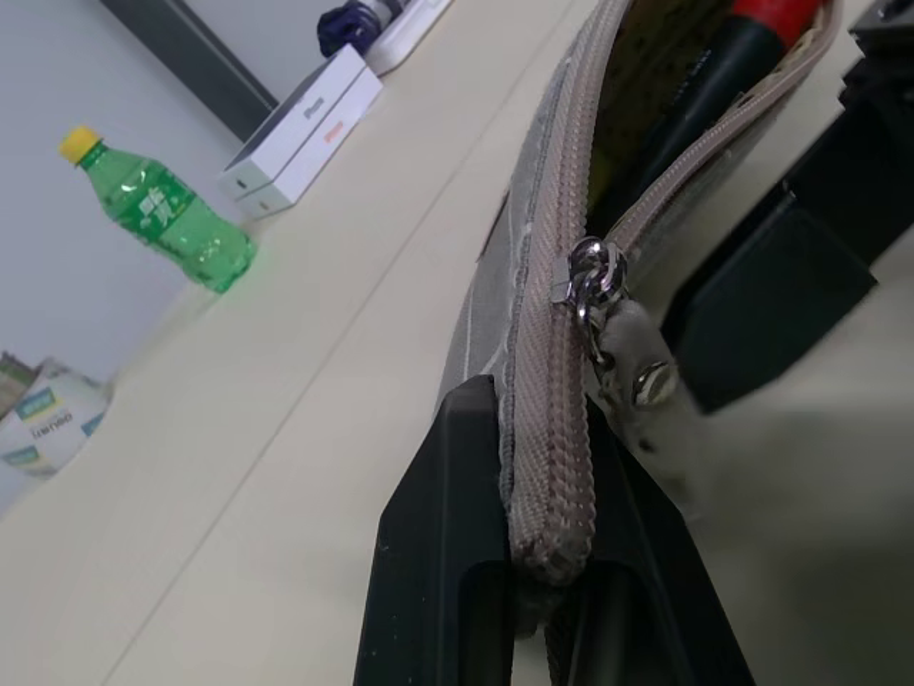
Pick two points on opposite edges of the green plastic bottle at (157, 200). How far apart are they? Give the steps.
Physical size ~ 5.6 cm
Endpoints: (133, 234), (175, 178)
Size in the image = sqrt((175 - 133)**2 + (234 - 178)**2) = 70 px
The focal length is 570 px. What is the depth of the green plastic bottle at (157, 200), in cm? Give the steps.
Depth = focal length * physical size / size in the image = 570 * 5.6 / 70 = 45.6 cm
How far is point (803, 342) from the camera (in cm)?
10.3
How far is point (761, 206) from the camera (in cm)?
9.9
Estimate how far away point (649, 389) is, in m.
0.07
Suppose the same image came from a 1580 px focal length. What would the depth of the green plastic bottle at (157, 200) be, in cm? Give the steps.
Depth = focal length * physical size / size in the image = 1580 * 5.6 / 70 = 126.4 cm
